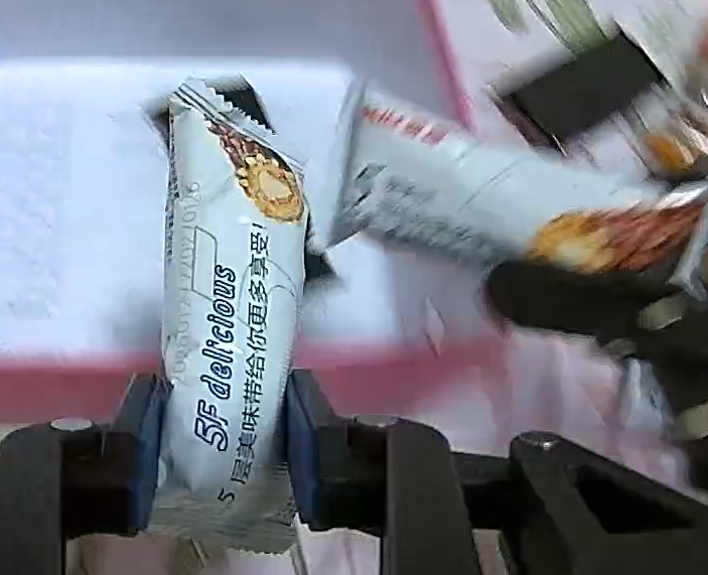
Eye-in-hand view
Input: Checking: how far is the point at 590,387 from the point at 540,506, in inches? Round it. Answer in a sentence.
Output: It comes to 12 inches.
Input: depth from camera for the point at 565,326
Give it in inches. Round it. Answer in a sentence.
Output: It's 7 inches away.
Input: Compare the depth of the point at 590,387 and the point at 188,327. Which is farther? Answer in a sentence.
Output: It's the point at 590,387.
